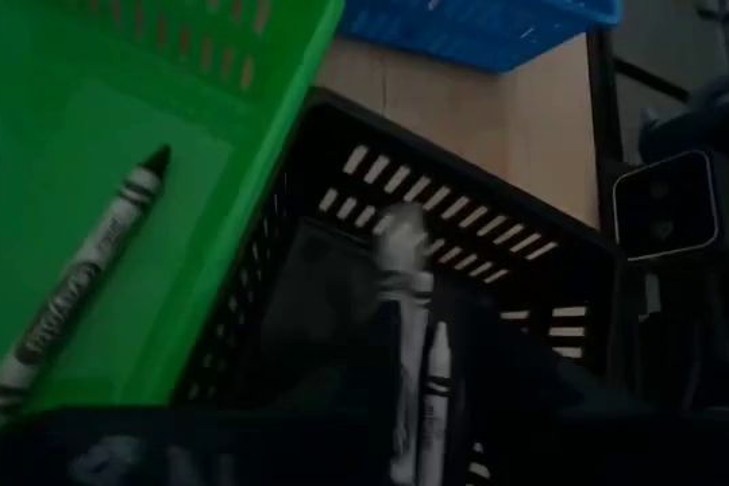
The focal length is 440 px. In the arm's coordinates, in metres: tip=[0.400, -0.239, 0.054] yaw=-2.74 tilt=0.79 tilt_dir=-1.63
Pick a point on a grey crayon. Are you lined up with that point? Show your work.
Grey crayon: pixel (2, 397)
Spot straight below the gripper: (364, 345)
Error right in the image ≈ -0.097 m
Error up in the image ≈ -0.018 m
Image right, in the arm's axes = (cos(yaw), sin(yaw)) = (cos(-2.74), sin(-2.74)) = (-0.920, -0.391)
Image up, in the arm's axes = (-sin(yaw), cos(yaw)) = (0.391, -0.920)
Move = error right × image right + error up × image up = -0.097 × (-0.920, -0.391) + (-0.018) × (0.391, -0.920) = (0.082, 0.054) m
New position = tip + move = (0.400, -0.239) + (0.082, 0.054) = (0.482, -0.185) m
Length of the move = √(0.082² + 0.054²) = 0.098 m
Lined up (within 0.02 m)? 0.098 ≥ 0.02, so no
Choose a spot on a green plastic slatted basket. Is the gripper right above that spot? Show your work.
Green plastic slatted basket: pixel (100, 80)
Spot straight below the gripper: (364, 345)
Error right in the image ≈ -0.094 m
Error up in the image ≈ 0.078 m
Image right, in the arm's axes = (cos(yaw), sin(yaw)) = (cos(-2.74), sin(-2.74)) = (-0.920, -0.391)
Image up, in the arm's axes = (-sin(yaw), cos(yaw)) = (0.391, -0.920)
Move = error right × image right + error up × image up = -0.094 × (-0.920, -0.391) + 0.078 × (0.391, -0.920) = (0.117, -0.035) m
New position = tip + move = (0.400, -0.239) + (0.117, -0.035) = (0.517, -0.274) m
Length of the move = √(0.117² + (-0.035)²) = 0.122 m
Lined up (within 0.02 m)? 0.122 ≥ 0.02, so no
